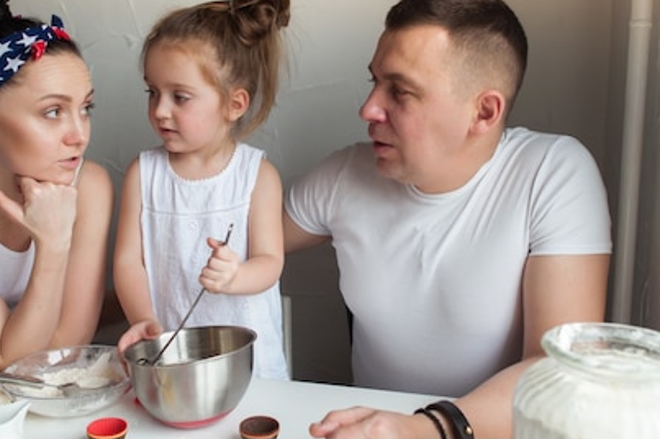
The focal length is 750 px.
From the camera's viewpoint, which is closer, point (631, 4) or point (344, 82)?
point (631, 4)

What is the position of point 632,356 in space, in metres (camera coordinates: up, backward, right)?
(-0.14, -0.80, 0.31)

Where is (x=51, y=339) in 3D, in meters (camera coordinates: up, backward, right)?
(-0.23, -1.43, -0.54)

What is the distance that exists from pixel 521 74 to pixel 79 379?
3.09 ft

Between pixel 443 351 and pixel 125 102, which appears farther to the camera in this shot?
pixel 125 102

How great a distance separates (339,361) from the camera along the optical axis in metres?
2.05

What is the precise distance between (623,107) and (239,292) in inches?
35.0

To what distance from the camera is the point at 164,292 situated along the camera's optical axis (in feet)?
5.18

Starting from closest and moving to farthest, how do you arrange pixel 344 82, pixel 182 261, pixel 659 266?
pixel 659 266 → pixel 182 261 → pixel 344 82

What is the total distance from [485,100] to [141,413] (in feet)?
2.54

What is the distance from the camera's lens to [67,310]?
1.47 metres

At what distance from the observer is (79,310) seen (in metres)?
1.48

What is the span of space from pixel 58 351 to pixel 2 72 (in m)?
0.55

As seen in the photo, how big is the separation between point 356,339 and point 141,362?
585 millimetres

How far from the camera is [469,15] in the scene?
1.30 m

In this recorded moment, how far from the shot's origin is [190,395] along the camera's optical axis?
1019 millimetres

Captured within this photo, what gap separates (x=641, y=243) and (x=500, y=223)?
0.30 meters

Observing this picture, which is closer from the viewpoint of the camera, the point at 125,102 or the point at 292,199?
the point at 292,199

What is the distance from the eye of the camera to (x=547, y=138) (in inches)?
55.7

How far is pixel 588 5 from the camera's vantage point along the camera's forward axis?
1.72 m

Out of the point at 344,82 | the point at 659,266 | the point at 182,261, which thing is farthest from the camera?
the point at 344,82

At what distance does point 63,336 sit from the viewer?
146 centimetres

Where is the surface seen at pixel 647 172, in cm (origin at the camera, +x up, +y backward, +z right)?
(9, -139, 57)
